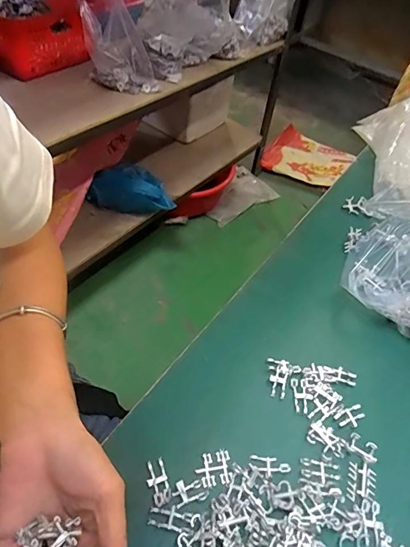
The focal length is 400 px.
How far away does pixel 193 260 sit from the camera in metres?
1.473

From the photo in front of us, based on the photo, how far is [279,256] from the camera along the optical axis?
20.42 inches

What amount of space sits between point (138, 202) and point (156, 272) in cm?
28.6

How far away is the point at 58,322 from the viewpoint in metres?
0.335

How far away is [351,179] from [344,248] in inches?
6.14

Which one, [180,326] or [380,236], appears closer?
[380,236]

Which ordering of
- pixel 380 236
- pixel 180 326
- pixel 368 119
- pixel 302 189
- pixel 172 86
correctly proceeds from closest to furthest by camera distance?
1. pixel 380 236
2. pixel 368 119
3. pixel 172 86
4. pixel 180 326
5. pixel 302 189

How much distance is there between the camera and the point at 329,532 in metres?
0.307

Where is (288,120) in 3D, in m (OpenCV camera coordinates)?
(0.484, -0.881, 2.289)

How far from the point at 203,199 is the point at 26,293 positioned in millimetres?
1357

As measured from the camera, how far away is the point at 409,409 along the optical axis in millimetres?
409

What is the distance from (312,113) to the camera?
2.289 m

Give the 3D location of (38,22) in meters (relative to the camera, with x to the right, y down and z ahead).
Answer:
(-0.448, -0.676, 1.068)

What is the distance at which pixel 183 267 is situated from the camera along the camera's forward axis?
1.448 meters

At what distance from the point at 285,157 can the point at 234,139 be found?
0.380 meters

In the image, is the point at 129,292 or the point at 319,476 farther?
the point at 129,292

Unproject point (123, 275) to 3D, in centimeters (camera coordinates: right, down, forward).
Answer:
(-28.9, 0.7, 140.6)

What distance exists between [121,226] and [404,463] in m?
1.031

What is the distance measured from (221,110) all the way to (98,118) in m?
0.701

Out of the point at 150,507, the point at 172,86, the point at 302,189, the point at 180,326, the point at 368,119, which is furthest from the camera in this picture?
the point at 302,189

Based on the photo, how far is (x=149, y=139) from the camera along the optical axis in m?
1.576

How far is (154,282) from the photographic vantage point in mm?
1391

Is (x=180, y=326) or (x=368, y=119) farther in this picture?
(x=180, y=326)
